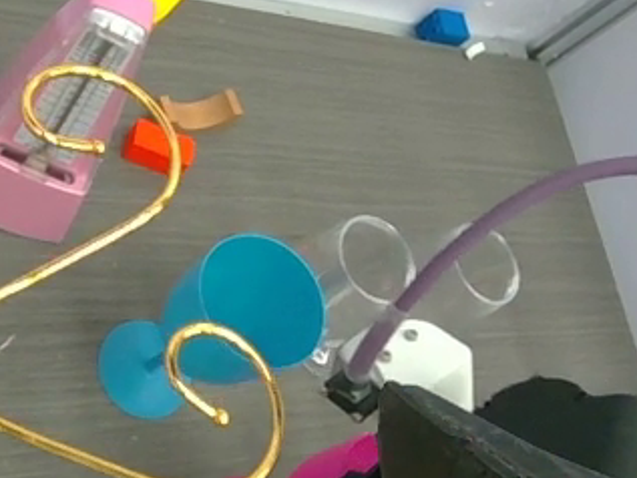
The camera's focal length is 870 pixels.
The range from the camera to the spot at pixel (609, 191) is 1029 millimetres.
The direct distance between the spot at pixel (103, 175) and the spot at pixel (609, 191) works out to 596 millimetres.
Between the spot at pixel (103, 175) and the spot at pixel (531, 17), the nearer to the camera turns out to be the spot at pixel (103, 175).
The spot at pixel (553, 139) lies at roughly 1036 millimetres from the camera.
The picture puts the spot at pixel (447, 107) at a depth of 953 millimetres.
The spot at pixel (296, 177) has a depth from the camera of 789 millimetres.
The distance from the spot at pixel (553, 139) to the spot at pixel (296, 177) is 372 millimetres.
